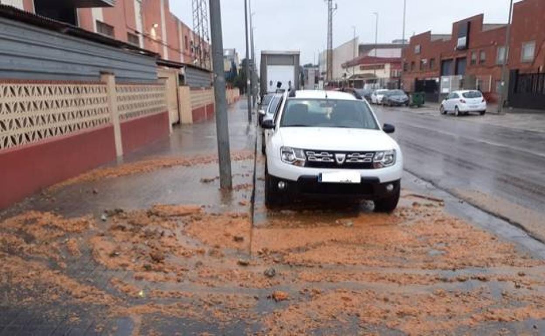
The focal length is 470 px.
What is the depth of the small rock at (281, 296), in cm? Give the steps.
Edges: (271, 296), (288, 296)
Physical size: about 15.2 cm
Size in the image = 288 - 271 = 17 px
Distance = focal length * physical size / size in the image = 470 * 15.2 / 17 = 420.2 cm
